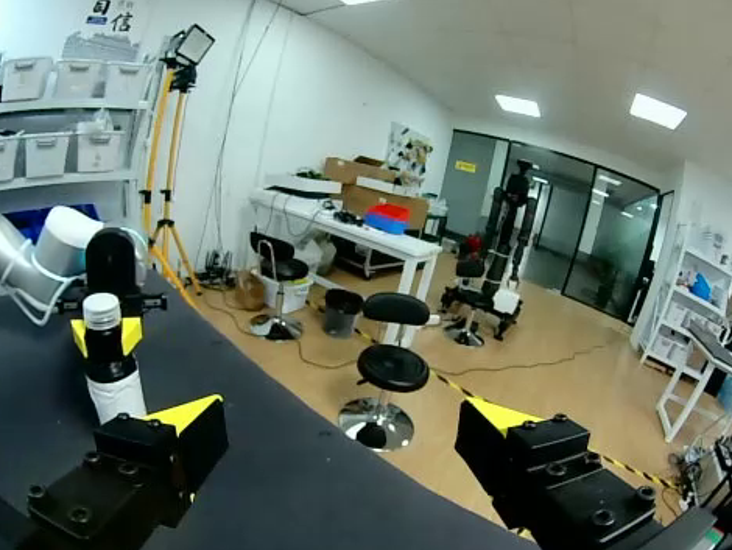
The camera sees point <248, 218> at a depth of 2.67 m.
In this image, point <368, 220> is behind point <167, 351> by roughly 1.65 m.
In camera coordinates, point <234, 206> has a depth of 2.52 m.
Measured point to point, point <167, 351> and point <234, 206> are 2.26 m apart.
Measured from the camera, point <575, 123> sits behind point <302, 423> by 2.81 m.
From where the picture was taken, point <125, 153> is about 1.58 m away.
